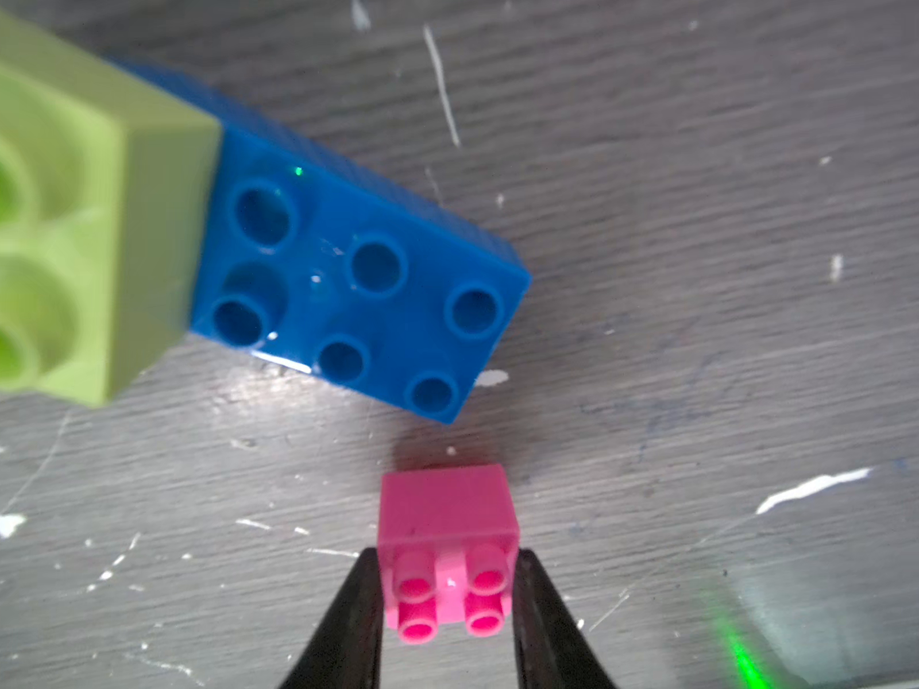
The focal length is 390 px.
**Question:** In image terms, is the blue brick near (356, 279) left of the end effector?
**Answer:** yes

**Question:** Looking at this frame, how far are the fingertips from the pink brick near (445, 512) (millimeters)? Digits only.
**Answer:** 14

